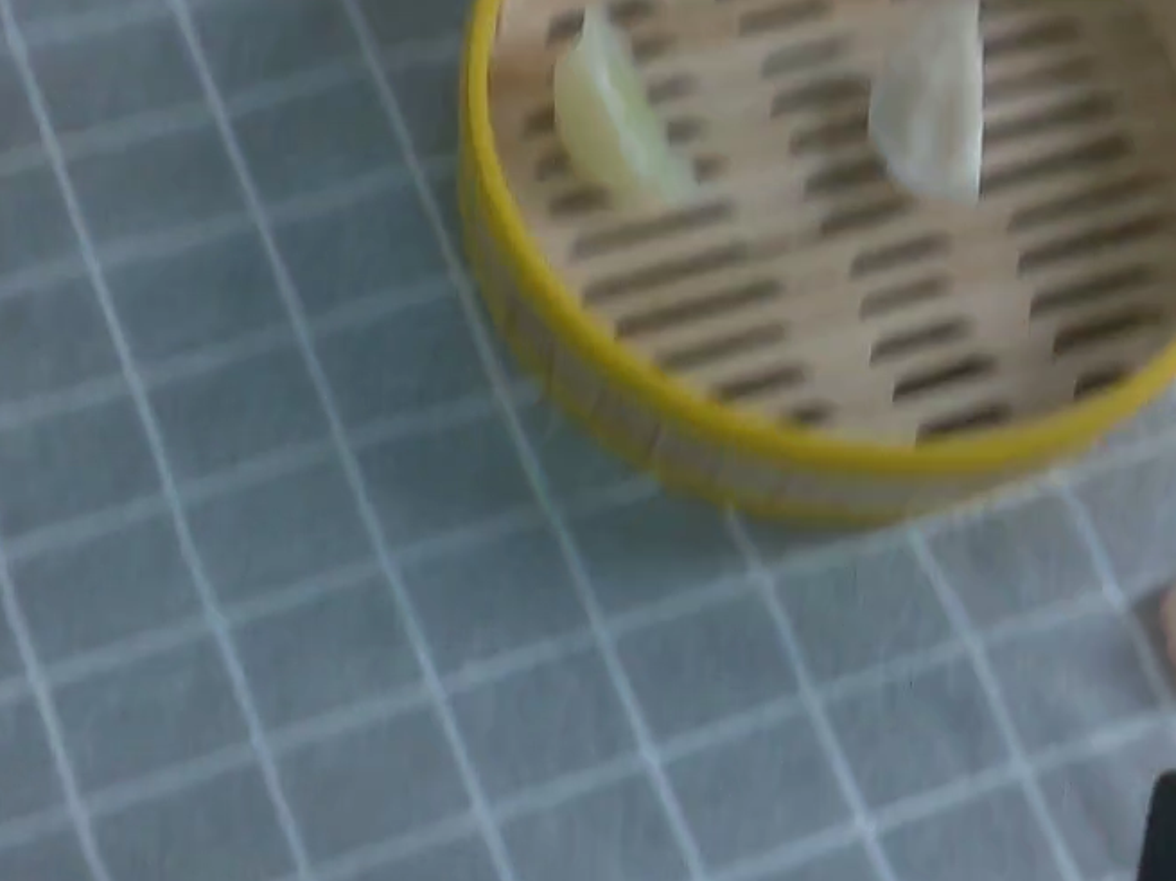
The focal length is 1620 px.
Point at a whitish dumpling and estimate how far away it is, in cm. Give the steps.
Pixel: (929, 97)
Edge pixels: (927, 11), (927, 198)
Span in pixels = 198 - 11 = 187 px
Real span: about 5.1 cm
Depth = focal length * real span / span in pixels = 1620 * 5.1 / 187 = 44.2 cm
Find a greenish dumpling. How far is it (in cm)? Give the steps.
Pixel: (614, 126)
Edge pixels: (566, 43), (651, 205)
Span in pixels = sqrt((651 - 566)^2 + (205 - 43)^2) = 183 px
Real span: about 5.0 cm
Depth = focal length * real span / span in pixels = 1620 * 5.0 / 183 = 44.3 cm
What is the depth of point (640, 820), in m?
0.442
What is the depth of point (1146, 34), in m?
0.470
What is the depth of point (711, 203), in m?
0.467
